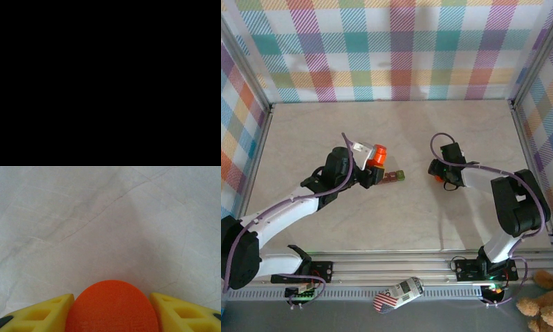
- Robot, how far are your fingertips from the orange cap seen at (112,309) (m)? Return JSON.
- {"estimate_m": 0.02}
